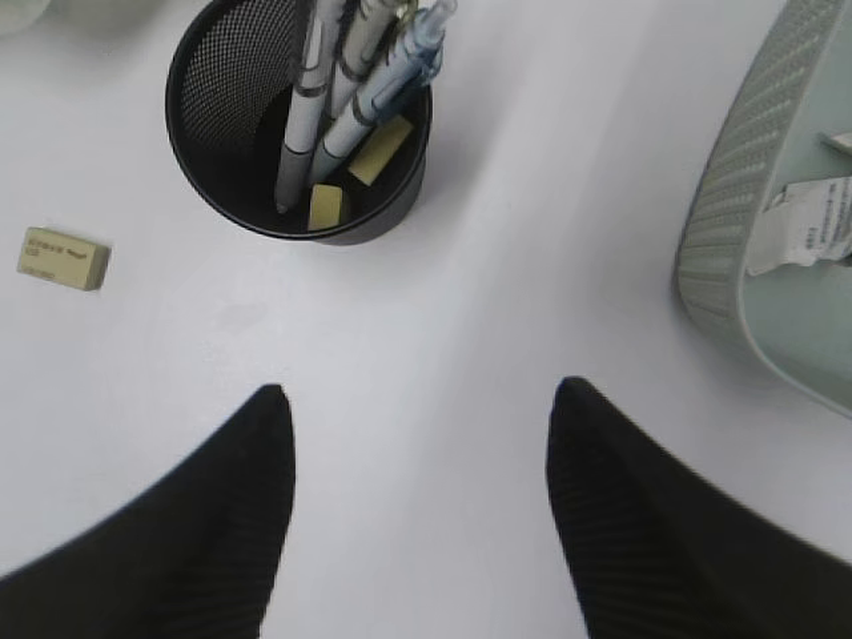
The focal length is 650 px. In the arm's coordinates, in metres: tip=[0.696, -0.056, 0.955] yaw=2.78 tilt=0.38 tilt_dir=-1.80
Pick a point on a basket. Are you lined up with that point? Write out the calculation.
Basket: pixel (746, 226)
Where the gripper would land: (435, 331)
Error right in the image ≈ 0.103 m
Error up in the image ≈ 0.043 m
Image right, in the arm's axes = (cos(yaw), sin(yaw)) = (cos(2.78), sin(2.78)) = (-0.935, 0.354)
Image up, in the arm's axes = (-sin(yaw), cos(yaw)) = (-0.354, -0.935)
Move = error right × image right + error up × image up = 0.103 × (-0.935, 0.354) + 0.043 × (-0.354, -0.935) = (-0.112, -0.004) m
Target = tip + move = (0.696, -0.056) + (-0.112, -0.004) = (0.584, -0.060) m
Distance to move = √((-0.112)² + (-0.004)²) = 0.112 m
Lined up (within 0.02 m)? 0.112 ≥ 0.02, so no
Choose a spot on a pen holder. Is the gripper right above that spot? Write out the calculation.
Pen holder: pixel (300, 120)
Where the gripper would land: (435, 331)
Error right in the image ≈ -0.047 m
Error up in the image ≈ 0.083 m
Image right, in the arm's axes = (cos(yaw), sin(yaw)) = (cos(2.78), sin(2.78)) = (-0.935, 0.354)
Image up, in the arm's axes = (-sin(yaw), cos(yaw)) = (-0.354, -0.935)
Move = error right × image right + error up × image up = -0.047 × (-0.935, 0.354) + 0.083 × (-0.354, -0.935) = (0.015, -0.094) m
Target = tip + move = (0.696, -0.056) + (0.015, -0.094) = (0.711, -0.150) m
Distance to move = √(0.015² + (-0.094)²) = 0.095 m
Lined up (within 0.02 m)? 0.095 ≥ 0.02, so no
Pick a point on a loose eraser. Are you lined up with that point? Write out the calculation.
Loose eraser: pixel (61, 260)
Where the gripper would land: (435, 331)
Error right in the image ≈ -0.167 m
Error up in the image ≈ 0.032 m
Image right, in the arm's axes = (cos(yaw), sin(yaw)) = (cos(2.78), sin(2.78)) = (-0.935, 0.354)
Image up, in the arm's axes = (-sin(yaw), cos(yaw)) = (-0.354, -0.935)
Move = error right × image right + error up × image up = -0.167 × (-0.935, 0.354) + 0.032 × (-0.354, -0.935) = (0.145, -0.089) m
Target = tip + move = (0.696, -0.056) + (0.145, -0.089) = (0.841, -0.145) m
Distance to move = √(0.145² + (-0.089)²) = 0.170 m
Lined up (within 0.02 m)? 0.170 ≥ 0.02, so no
